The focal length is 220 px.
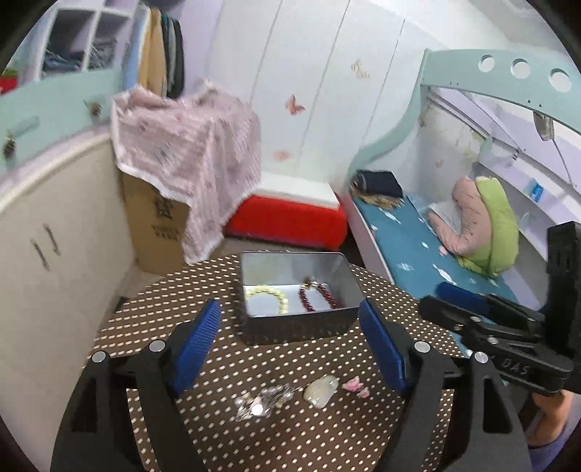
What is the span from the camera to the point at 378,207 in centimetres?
138.6

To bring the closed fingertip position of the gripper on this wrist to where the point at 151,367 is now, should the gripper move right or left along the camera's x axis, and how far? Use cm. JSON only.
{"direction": "left", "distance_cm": 4.7}

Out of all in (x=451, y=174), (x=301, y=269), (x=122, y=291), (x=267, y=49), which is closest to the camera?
(x=301, y=269)

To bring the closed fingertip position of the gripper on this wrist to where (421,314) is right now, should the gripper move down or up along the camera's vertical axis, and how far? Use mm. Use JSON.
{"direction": "down", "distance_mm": 21}

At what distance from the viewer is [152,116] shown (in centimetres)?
61.2

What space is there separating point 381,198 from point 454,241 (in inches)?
22.43

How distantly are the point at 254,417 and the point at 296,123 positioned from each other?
1.52 meters

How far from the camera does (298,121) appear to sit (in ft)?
4.37

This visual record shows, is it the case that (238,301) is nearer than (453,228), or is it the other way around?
(238,301)

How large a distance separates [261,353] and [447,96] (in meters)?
1.90

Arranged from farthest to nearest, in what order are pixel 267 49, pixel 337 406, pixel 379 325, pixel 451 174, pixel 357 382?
pixel 451 174 → pixel 267 49 → pixel 357 382 → pixel 337 406 → pixel 379 325

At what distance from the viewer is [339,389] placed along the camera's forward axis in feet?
0.73

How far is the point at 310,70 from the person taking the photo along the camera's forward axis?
1109 millimetres

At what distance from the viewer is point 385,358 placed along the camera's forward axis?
77 mm

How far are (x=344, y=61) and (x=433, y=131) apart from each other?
85.3 cm

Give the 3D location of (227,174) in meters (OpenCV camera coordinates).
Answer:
(-0.282, -0.304, 0.933)

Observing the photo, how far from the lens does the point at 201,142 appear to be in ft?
2.19

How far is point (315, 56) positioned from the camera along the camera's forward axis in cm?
104.4

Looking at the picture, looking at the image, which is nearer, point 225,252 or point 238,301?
point 238,301

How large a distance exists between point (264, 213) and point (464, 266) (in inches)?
51.38

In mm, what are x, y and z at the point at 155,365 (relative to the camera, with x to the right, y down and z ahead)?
(-47, 42, 59)

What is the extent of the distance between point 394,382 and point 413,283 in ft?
3.15

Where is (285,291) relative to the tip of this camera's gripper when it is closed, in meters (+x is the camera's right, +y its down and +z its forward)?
(-0.007, 0.036, 0.195)

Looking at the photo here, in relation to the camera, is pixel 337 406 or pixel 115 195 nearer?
pixel 337 406

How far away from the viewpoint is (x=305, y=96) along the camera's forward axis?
122.2cm

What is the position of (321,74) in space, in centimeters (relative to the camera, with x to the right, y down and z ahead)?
(19.6, -106.9, 112.6)

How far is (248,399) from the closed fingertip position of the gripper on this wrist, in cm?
15.0
